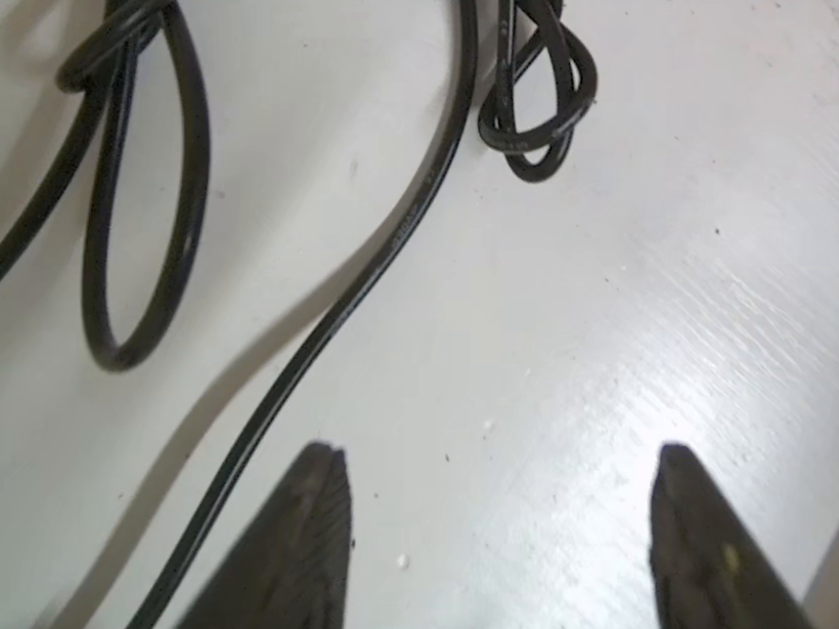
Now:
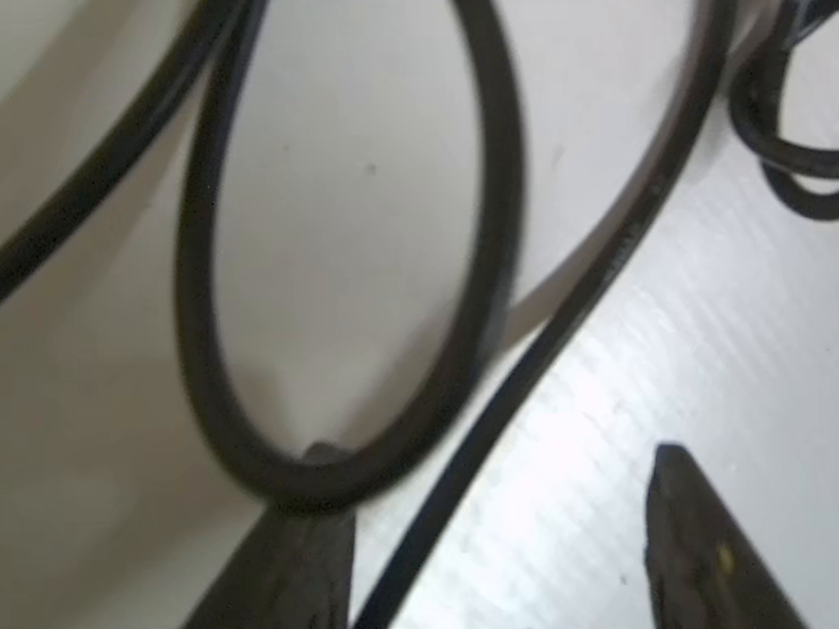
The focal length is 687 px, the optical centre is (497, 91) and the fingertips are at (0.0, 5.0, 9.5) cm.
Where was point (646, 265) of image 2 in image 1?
[434, 234]
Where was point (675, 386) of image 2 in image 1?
[474, 317]
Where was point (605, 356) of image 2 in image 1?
[411, 300]
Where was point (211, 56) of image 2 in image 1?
[95, 137]
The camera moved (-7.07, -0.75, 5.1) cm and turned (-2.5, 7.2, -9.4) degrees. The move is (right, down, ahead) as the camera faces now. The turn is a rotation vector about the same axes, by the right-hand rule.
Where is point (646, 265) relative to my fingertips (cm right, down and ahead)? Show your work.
Match in image 1: (434, 234)
Lens distortion: small
With the camera's turn undone = (434, 234) rotated by (2.5, -7.2, 9.4) degrees = (326, 186)
Shift in x = 326 − 646 = -320 px
Pixels from centre = 326 − 497 = -171 px
Depth = (focal length × move right − pixels from centre × move ahead) / shift = (687 × (-7.07) − (-171) × 5.1) / (-320) = (-4857.09 − (-872.1)) / (-320) = -3984.99 / (-320) = 12.5 cm
Right of the camera ≈ 2.7 cm
Down from the camera ≈ 3.0 cm
From the fingertips = (right, down, depth) − fingertips = (2.7, 3.0, 12.5) − (0.0, 5.0, 9.5) = (2.7, -2.0, 3.0) cm
Between the fingers? no
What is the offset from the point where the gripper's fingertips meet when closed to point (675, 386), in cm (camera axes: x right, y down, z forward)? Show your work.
Match in image 1: (474, 317)
Lens distortion: small
With the camera's turn undone = (474, 317) rotated by (2.5, -7.2, 9.4) degrees = (354, 274)
Shift in x = 354 − 675 = -321 px
Pixels from centre = 354 − 497 = -143 px
Depth = (focal length × move right − pixels from centre × move ahead) / shift = (687 × (-7.07) − (-143) × 5.1) / (-321) = (-4857.09 − (-729.3)) / (-321) = -4127.79 / (-321) = 12.9 cm
Right of the camera ≈ 3.3 cm
Down from the camera ≈ 5.2 cm
From the fingertips = (right, down, depth) − fingertips = (3.3, 5.2, 12.9) − (0.0, 5.0, 9.5) = (3.3, 0.2, 3.4) cm
Between the fingers? no
